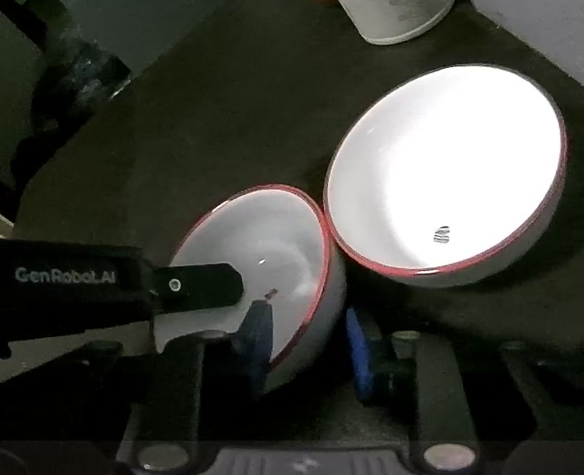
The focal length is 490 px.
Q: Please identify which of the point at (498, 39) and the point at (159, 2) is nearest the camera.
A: the point at (498, 39)
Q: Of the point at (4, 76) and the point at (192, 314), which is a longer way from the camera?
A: the point at (4, 76)
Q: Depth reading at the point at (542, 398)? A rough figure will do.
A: 7 cm
